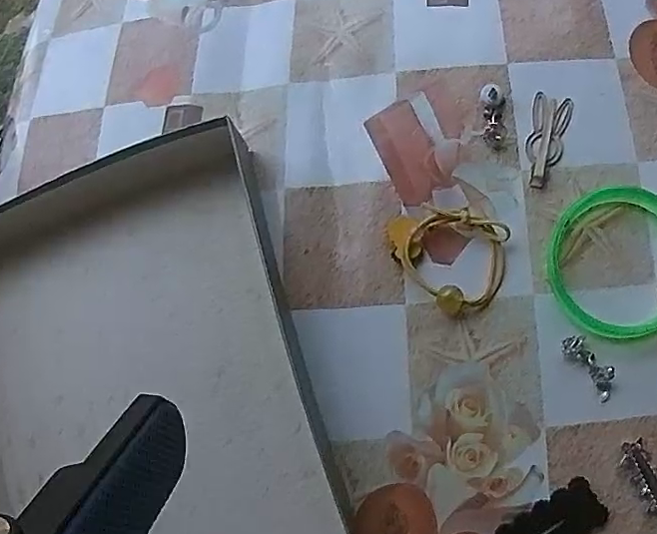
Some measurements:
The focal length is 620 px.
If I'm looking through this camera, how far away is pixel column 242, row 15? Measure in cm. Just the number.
37.3

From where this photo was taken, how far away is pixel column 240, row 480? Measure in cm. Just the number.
29.9

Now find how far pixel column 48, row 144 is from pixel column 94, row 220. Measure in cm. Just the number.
7.8

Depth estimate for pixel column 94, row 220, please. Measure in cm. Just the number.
34.9

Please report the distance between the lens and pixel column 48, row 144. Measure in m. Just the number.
0.378

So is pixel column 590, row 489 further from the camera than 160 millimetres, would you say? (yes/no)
Yes

